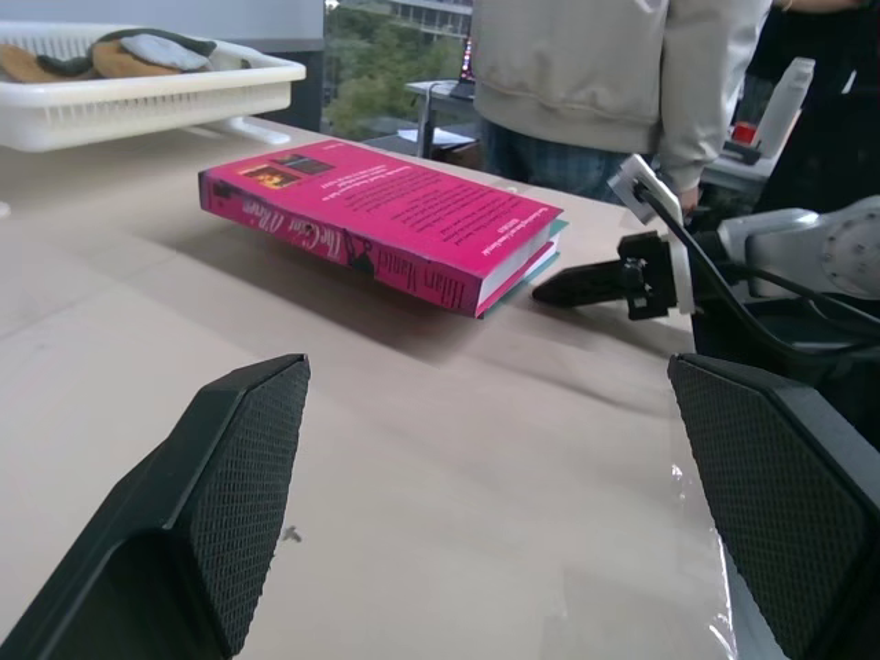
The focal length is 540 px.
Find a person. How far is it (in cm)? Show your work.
Position in the image: (619, 69)
Opposite edges: (476, 105), (734, 105)
Apparent span = 734 - 476 = 258 px
Real span ≈ 41.0 cm
Depth = focal length × real span / apparent span = 540 × 41.0 / 258 = 85.8 cm
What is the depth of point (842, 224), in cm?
33.3
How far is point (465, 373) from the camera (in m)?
0.336
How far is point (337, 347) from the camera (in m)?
0.339
